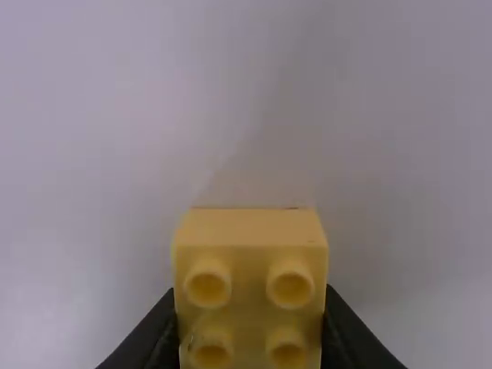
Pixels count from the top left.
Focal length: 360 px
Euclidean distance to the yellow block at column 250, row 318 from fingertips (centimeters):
1.9
